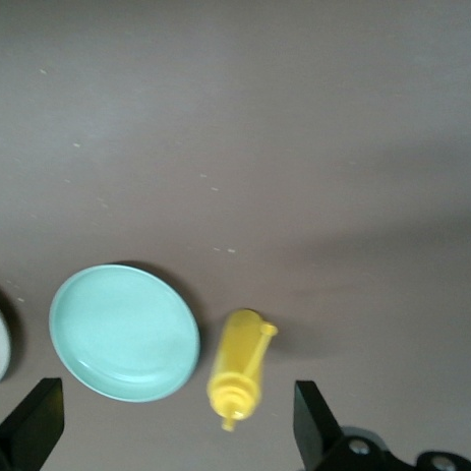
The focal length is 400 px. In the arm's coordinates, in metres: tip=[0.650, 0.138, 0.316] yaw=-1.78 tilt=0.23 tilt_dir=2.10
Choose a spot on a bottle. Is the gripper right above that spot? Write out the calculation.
Bottle: pixel (234, 381)
Spot straight below the gripper: (242, 225)
Gap right in the image ≈ 0.006 m (measured parallel to the ground, though from here the point appears left of the landing spot)
Gap up in the image ≈ -0.113 m
Image right, in the arm's axes = (cos(yaw), sin(yaw)) = (cos(-1.78), sin(-1.78)) = (-0.208, -0.978)
Image up, in the arm's axes = (-sin(yaw), cos(yaw)) = (0.978, -0.208)
Move = gap right * image right + gap up * image up = 0.006 * (-0.208, -0.978) + (-0.113) * (0.978, -0.208) = (-0.112, 0.018) m
Goal = tip + move = (0.650, 0.138) + (-0.112, 0.018) = (0.538, 0.156) m
Distance to move = sqrt((-0.112)^2 + 0.018^2) = 0.113 m
Lined up (within 0.02 m)? 0.113 >= 0.02, so no
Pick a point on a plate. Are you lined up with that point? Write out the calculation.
Plate: pixel (123, 331)
Spot straight below the gripper: (242, 225)
Gap right in the image ≈ -0.157 m
Gap up in the image ≈ -0.149 m
Image right, in the arm's axes = (cos(yaw), sin(yaw)) = (cos(-1.78), sin(-1.78)) = (-0.208, -0.978)
Image up, in the arm's axes = (-sin(yaw), cos(yaw)) = (0.978, -0.208)
Move = gap right * image right + gap up * image up = -0.157 * (-0.208, -0.978) + (-0.149) * (0.978, -0.208) = (-0.113, 0.185) m
Goal = tip + move = (0.650, 0.138) + (-0.113, 0.185) = (0.537, 0.323) m
Distance to move = sqrt((-0.113)^2 + 0.185^2) = 0.217 m
Lined up (within 0.02 m)? 0.217 >= 0.02, so no
